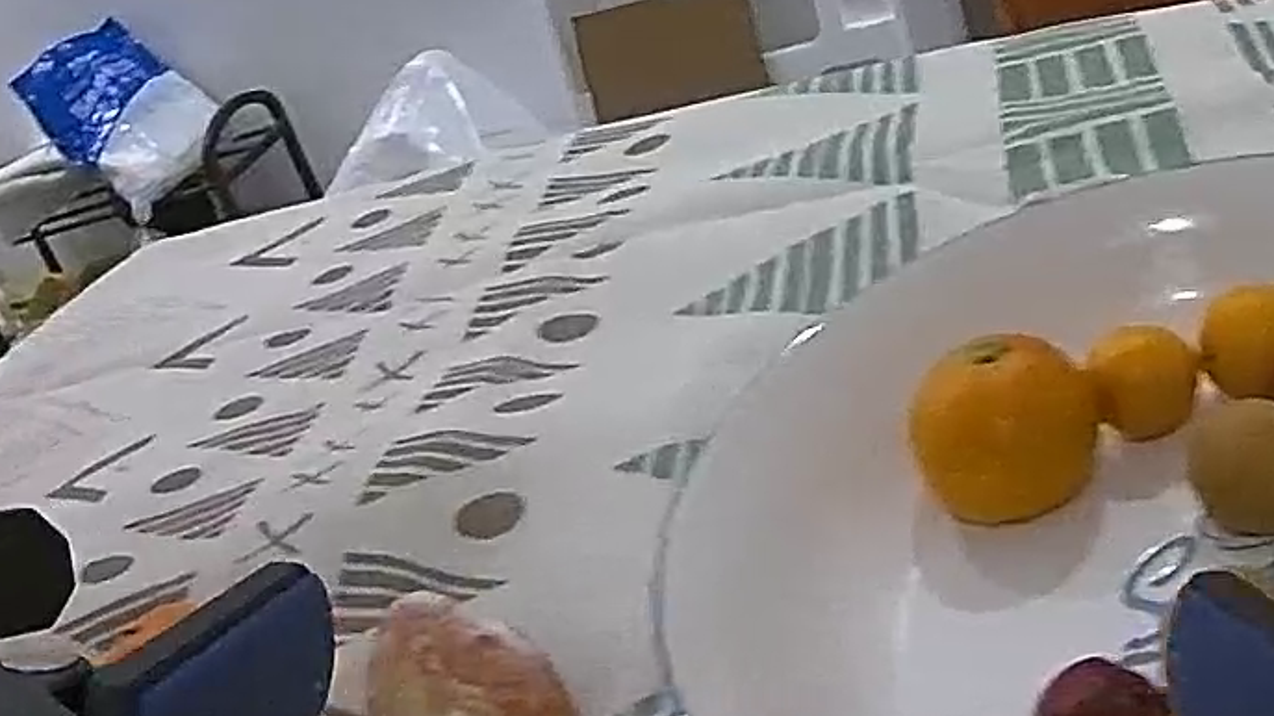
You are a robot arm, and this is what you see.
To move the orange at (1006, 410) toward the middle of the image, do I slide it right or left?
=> Left.
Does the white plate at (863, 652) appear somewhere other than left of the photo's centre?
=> Yes.
